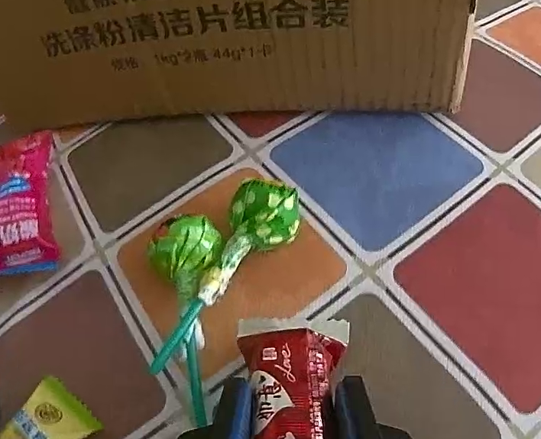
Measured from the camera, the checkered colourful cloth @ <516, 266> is 0.148 meters away.
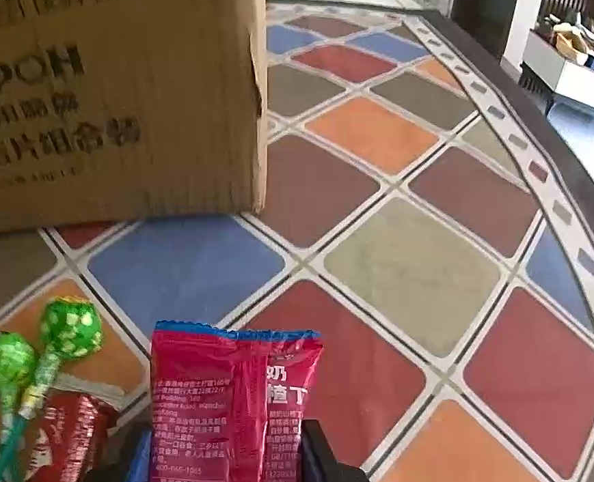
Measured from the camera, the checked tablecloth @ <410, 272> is 0.182 meters away.
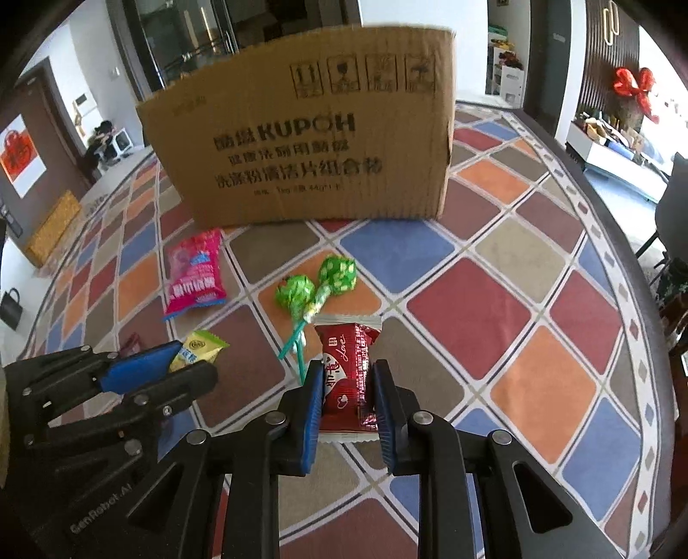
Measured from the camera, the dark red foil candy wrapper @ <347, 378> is 0.105 meters away.
